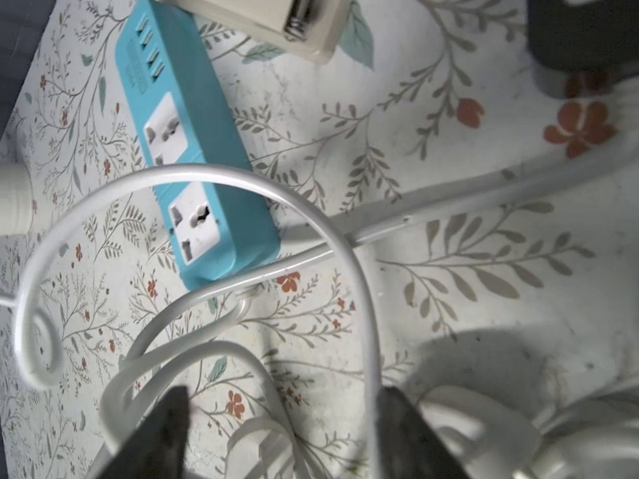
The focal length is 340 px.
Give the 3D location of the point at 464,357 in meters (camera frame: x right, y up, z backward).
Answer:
(0.053, -0.040, -0.137)

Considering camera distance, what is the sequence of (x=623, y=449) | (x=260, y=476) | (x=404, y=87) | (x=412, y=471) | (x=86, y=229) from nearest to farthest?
(x=412, y=471) → (x=623, y=449) → (x=404, y=87) → (x=260, y=476) → (x=86, y=229)

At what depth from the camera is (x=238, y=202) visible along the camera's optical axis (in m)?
0.167

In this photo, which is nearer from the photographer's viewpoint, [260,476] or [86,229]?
[260,476]

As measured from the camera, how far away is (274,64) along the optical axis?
168mm

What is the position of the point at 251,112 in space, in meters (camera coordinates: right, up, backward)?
(-0.038, 0.065, -0.181)

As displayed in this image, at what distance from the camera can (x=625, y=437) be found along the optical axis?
0.109 metres

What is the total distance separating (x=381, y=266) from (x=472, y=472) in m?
0.069

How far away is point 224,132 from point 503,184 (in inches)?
5.19

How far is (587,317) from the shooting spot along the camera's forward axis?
0.115 metres

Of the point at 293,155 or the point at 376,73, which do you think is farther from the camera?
the point at 293,155

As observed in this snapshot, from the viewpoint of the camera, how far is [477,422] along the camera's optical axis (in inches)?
4.41

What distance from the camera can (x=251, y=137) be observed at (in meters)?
0.183

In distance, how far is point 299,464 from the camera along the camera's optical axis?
18.2 centimetres

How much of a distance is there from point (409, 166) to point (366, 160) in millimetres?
19

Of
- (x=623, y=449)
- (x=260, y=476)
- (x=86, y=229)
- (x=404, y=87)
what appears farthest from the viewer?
(x=86, y=229)

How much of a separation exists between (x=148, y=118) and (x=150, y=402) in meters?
0.140

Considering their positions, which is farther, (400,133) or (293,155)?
(293,155)

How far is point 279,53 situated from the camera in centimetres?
16.6

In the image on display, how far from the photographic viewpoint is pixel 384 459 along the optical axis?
0.097 meters

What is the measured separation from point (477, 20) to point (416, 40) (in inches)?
0.82

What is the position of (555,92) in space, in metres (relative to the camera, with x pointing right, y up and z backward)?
(0.072, 0.042, -0.110)

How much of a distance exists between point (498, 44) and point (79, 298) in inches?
15.84
